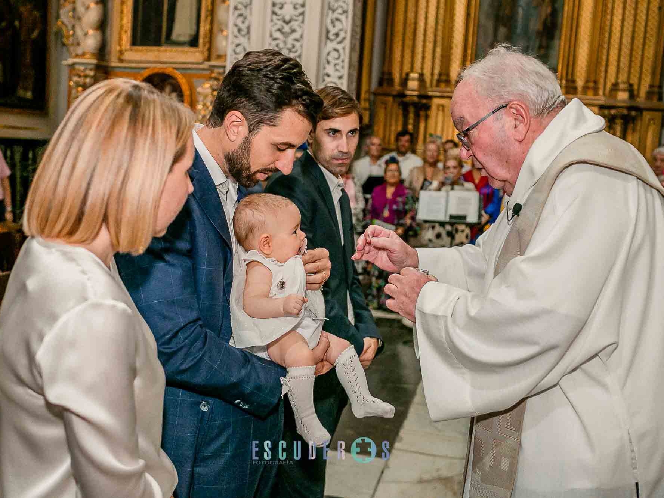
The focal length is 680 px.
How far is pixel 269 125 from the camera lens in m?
2.03

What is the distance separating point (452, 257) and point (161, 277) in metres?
1.17

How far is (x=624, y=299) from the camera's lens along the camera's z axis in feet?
5.64

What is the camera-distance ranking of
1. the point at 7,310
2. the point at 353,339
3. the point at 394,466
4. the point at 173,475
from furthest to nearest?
1. the point at 394,466
2. the point at 353,339
3. the point at 173,475
4. the point at 7,310

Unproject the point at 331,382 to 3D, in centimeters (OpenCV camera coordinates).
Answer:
(0, 49, 252)

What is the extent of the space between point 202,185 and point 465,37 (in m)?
9.91

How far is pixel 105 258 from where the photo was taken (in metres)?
1.26

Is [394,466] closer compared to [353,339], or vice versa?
[353,339]

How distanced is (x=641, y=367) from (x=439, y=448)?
2543 mm

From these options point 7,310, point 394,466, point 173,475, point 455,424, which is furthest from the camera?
point 455,424

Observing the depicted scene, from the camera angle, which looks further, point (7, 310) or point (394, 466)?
point (394, 466)

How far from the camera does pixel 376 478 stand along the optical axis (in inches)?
144

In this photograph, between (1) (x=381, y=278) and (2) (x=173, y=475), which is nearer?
(2) (x=173, y=475)

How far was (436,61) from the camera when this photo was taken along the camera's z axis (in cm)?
1095

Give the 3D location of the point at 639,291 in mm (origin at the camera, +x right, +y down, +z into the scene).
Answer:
(764, 107, 1708)

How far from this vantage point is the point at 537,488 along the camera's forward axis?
182 centimetres

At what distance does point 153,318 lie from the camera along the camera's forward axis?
164 cm

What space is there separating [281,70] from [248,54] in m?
0.13

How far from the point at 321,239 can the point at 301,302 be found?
60cm

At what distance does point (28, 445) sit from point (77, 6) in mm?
10433

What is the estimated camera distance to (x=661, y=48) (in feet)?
33.9

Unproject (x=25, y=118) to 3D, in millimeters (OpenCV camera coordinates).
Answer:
(-4571, -1948, 10127)

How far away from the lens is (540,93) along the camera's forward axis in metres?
1.93
